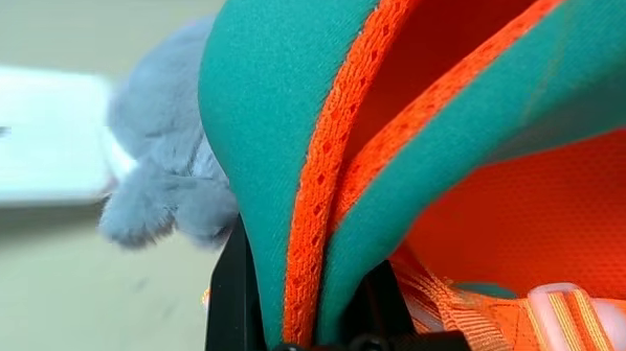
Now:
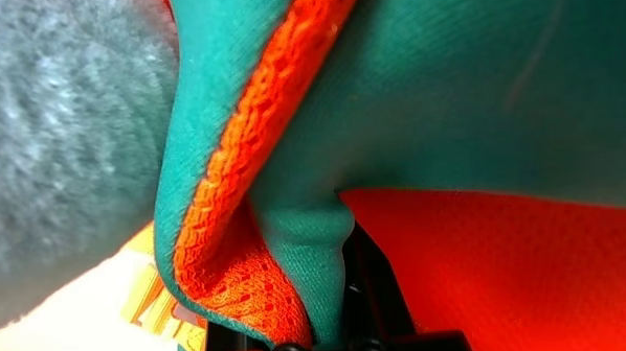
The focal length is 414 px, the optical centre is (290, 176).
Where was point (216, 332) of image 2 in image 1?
on the gripper
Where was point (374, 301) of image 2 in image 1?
on the gripper
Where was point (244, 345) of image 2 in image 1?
on the gripper
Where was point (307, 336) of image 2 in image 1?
on the gripper
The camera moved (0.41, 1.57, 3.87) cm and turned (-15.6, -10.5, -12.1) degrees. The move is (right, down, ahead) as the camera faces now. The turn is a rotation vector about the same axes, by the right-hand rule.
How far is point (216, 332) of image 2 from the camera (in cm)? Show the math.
In image 1: it moves with the camera, so can't triangulate
Depth: about 8.2 cm
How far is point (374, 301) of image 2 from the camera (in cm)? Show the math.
In image 1: it moves with the camera, so can't triangulate
Depth: about 8.7 cm
